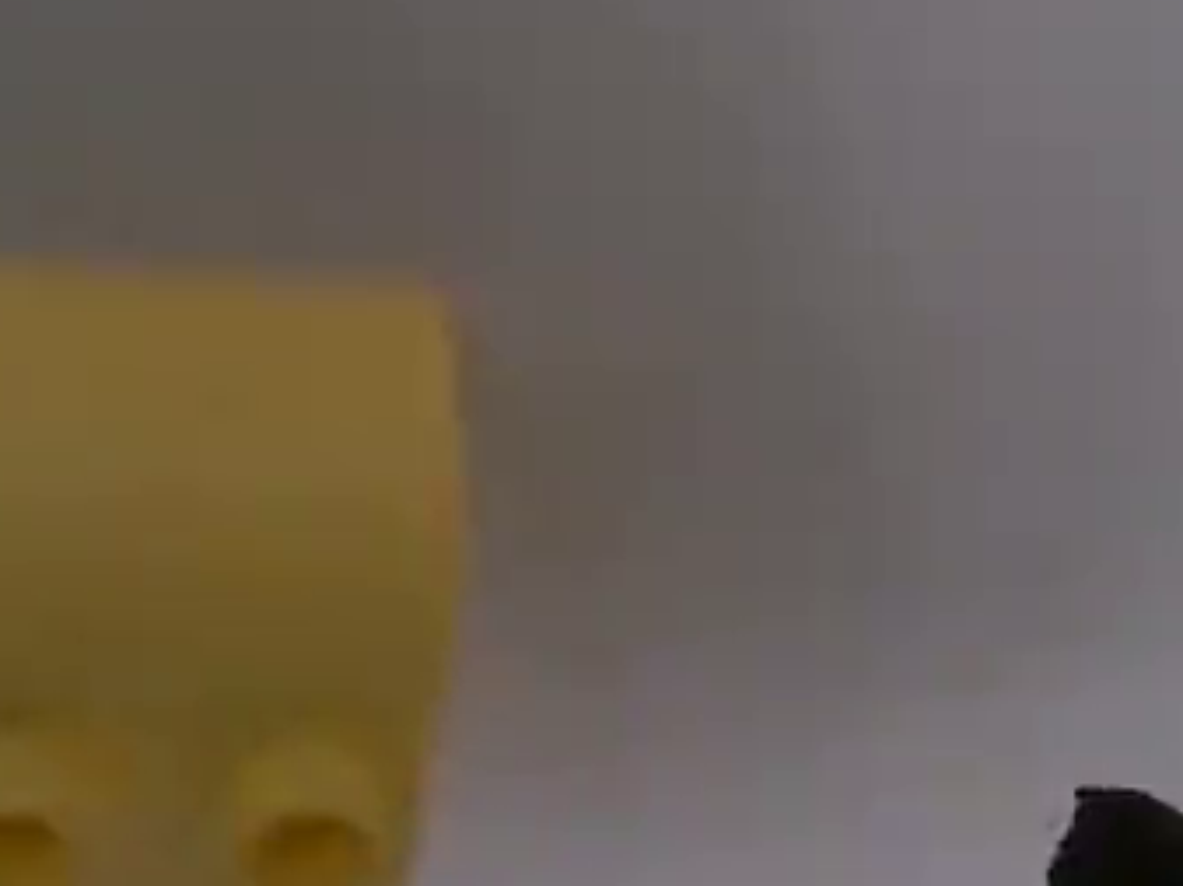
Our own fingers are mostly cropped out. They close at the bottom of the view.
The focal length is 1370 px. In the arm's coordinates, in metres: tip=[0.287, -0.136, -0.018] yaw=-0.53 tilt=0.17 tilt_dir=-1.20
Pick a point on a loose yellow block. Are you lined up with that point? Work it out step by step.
Loose yellow block: pixel (166, 579)
Where the gripper would land: (404, 873)
Gap right in the picture ≈ -0.013 m
Gap up in the picture ≈ 0.033 m
Picture right, in the arm's axes = (cos(yaw), sin(yaw)) = (cos(-0.53), sin(-0.53)) = (0.863, -0.506)
Picture up, in the arm's axes = (-sin(yaw), cos(yaw)) = (0.506, 0.863)
Move = gap right × picture right + gap up × picture up = -0.013 × (0.863, -0.506) + 0.033 × (0.506, 0.863) = (0.005, 0.035) m
Goal = tip + move = (0.287, -0.136) + (0.005, 0.035) = (0.292, -0.101) m
Length of the move = √(0.005² + 0.035²) = 0.035 m
Lined up (within 0.02 m)? 0.035 ≥ 0.02, so no
